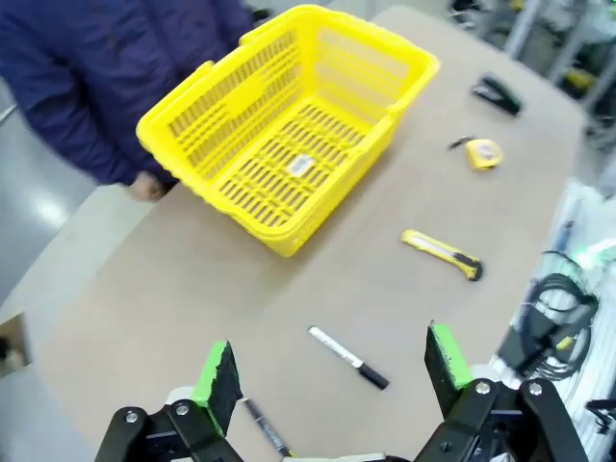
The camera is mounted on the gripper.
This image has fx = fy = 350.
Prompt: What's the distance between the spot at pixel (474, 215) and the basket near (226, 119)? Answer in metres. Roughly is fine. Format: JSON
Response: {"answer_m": 0.44}

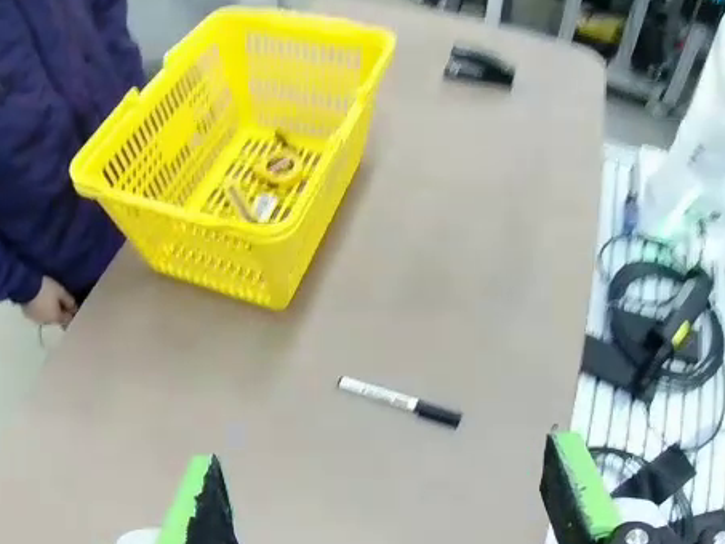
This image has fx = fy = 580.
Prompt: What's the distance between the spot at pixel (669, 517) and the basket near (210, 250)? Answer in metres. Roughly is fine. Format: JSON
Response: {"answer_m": 0.66}

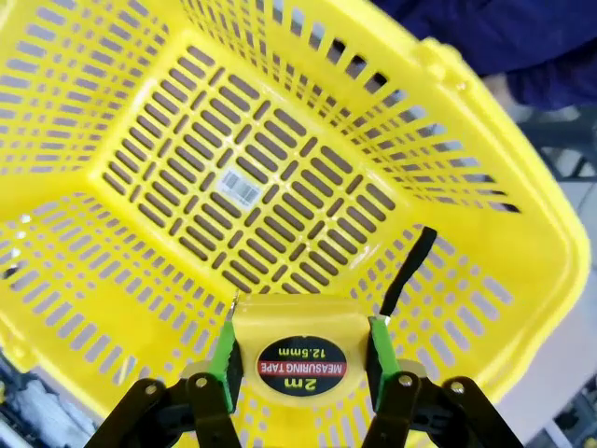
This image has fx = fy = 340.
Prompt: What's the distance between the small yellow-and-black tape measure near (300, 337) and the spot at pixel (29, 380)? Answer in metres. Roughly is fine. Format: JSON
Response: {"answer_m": 0.84}

